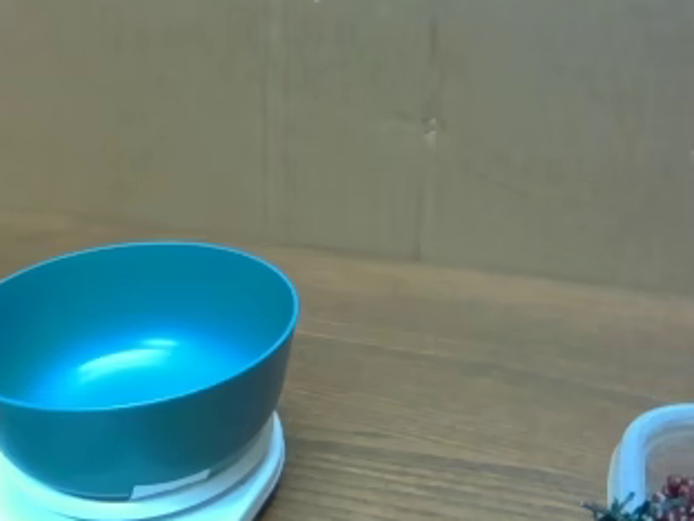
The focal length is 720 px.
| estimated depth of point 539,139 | 59.1 centimetres |
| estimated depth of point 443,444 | 41.4 centimetres |
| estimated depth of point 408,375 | 48.0 centimetres |
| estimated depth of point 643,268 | 60.3 centimetres |
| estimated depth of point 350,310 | 56.3 centimetres |
